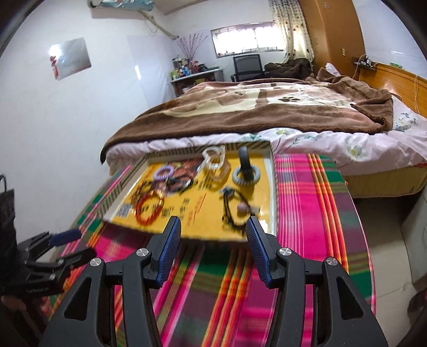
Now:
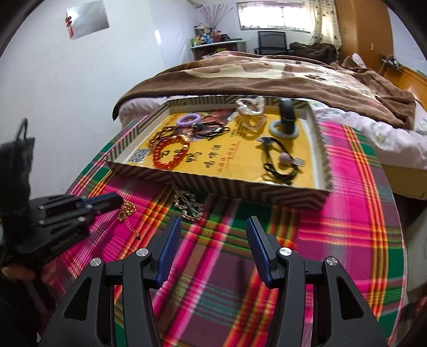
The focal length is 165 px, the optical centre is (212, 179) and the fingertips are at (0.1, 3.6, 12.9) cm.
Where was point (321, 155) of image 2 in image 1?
[276, 199]
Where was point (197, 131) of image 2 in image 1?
[171, 185]
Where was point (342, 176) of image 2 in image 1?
[300, 214]
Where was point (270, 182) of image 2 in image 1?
[228, 233]
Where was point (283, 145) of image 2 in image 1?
[242, 194]
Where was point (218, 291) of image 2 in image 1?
[190, 320]
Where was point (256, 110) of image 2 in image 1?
[219, 162]
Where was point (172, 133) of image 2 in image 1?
[150, 188]
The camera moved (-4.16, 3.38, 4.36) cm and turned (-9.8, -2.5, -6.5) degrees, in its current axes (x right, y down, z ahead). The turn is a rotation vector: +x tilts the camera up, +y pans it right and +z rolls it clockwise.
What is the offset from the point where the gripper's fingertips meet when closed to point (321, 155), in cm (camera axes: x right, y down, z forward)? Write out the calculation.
Match in image 1: (276, 199)
Lens distortion: too large to triangulate
Depth by eye ≈ 17.3 cm
Right of the camera ≈ 13.9 cm
Down from the camera ≈ -3.0 cm
Offset = (right, down, depth) - fingertips = (13.9, -3.0, 17.3) - (0.1, 3.6, 12.9) = (13.8, -6.6, 4.4) cm
Would closing now pinch that exact spot? no
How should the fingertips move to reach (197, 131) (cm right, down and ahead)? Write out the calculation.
Match in image 1: (171, 185)
Lens distortion: too large to triangulate
Depth by eye ≈ 29.1 cm
Right of the camera ≈ -2.7 cm
Down from the camera ≈ -8.7 cm
Offset = (right, down, depth) - fingertips = (-2.7, -8.7, 29.1) - (0.1, 3.6, 12.9) = (-2.8, -12.3, 16.2) cm
Would closing now pinch that exact spot? no
